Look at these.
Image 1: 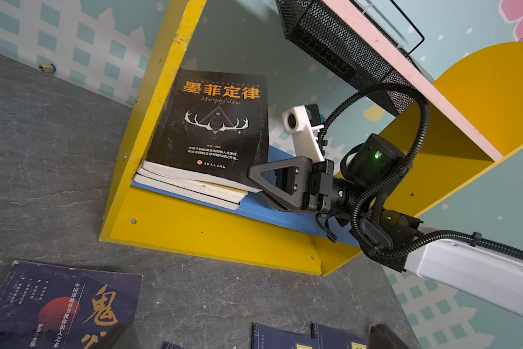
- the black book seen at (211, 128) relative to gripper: left 4.5 centimetres, up 0.6 centimetres, forward 27.4 centimetres
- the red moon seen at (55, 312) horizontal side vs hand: left
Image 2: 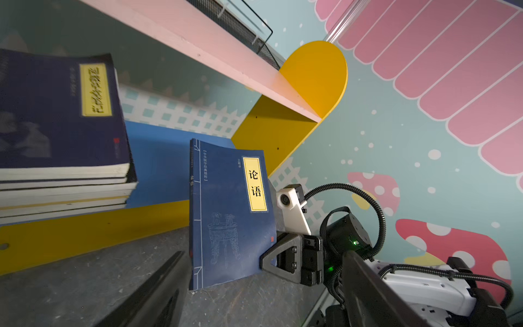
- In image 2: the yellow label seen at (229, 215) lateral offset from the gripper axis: left 4.7 centimetres
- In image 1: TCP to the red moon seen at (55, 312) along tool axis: 15.3 centimetres
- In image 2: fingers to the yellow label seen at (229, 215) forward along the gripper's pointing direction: 13.0 centimetres
